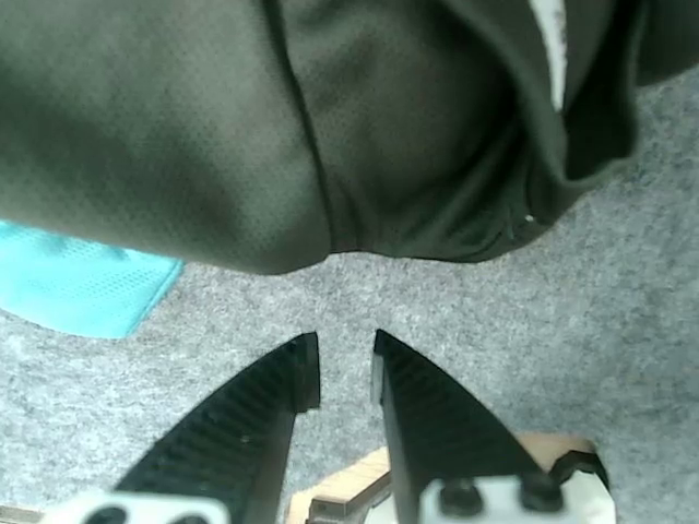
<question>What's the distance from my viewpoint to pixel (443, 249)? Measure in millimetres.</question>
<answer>110 mm</answer>
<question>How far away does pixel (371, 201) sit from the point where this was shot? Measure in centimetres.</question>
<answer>10.8 cm</answer>
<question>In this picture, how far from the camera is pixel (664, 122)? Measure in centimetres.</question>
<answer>14.9 cm</answer>
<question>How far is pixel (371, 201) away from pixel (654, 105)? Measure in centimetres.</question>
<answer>10.0 cm</answer>
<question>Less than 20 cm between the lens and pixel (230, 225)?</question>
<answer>Yes</answer>
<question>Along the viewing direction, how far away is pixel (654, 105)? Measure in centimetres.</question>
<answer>14.7 cm</answer>
